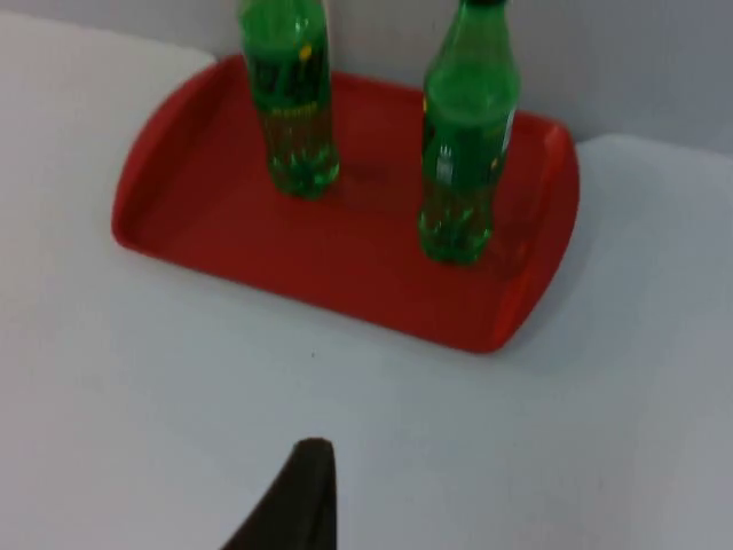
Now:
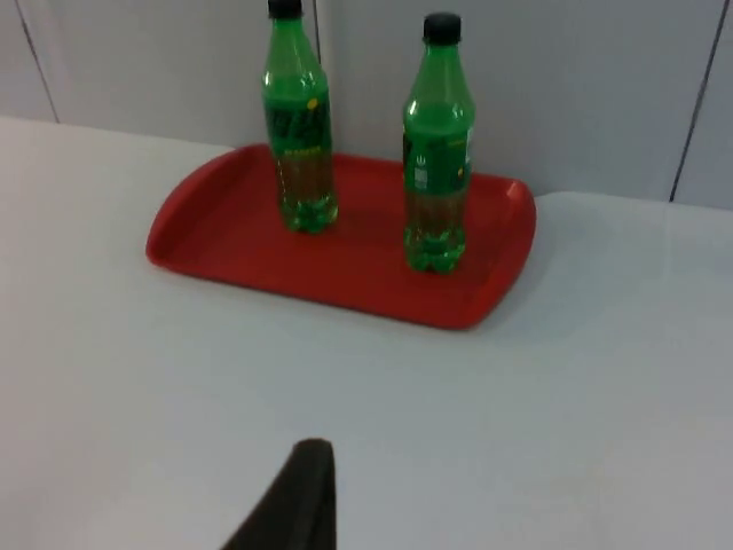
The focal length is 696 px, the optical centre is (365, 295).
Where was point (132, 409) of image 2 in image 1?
[99, 453]
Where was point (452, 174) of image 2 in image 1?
[484, 168]
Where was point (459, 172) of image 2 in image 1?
[493, 164]
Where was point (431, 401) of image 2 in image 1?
[447, 453]
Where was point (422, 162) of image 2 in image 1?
[447, 153]
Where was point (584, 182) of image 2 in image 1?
[643, 128]
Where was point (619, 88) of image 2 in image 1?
[705, 26]
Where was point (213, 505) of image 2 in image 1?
out of view
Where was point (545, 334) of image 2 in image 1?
[585, 356]
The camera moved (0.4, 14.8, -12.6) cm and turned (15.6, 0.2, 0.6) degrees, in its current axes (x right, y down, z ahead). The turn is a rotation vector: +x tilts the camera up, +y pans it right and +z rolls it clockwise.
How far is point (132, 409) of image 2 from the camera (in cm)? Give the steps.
Same point in image 1: (99, 453)
Lens distortion: small
With the camera's turn undone = (99, 453) rotated by (-15.6, -0.2, -0.6) degrees = (70, 675)
Parallax in y = 675 - 409 = 266 px
Pixels from centre = 675 - 295 = 380 px
Depth = (focal length * move down - pixels from centre * move ahead) / parallax = (696 * 14.8 - 380 * (-12.6)) / 266 = (10300.8 - (-4788)) / 266 = 15088.8 / 266 = 56.7 cm
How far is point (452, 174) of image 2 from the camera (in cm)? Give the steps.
Same point in image 1: (484, 168)
Lens distortion: small
With the camera's turn undone = (484, 168) rotated by (-15.6, -0.2, -0.6) degrees = (480, 358)
Parallax in y = 358 - 174 = 184 px
Pixels from centre = 358 - 295 = 63 px
Depth = (focal length * move down - pixels from centre * move ahead) / parallax = (696 * 14.8 - 63 * (-12.6)) / 184 = (10300.8 - (-793.8)) / 184 = 11094.6 / 184 = 60.3 cm
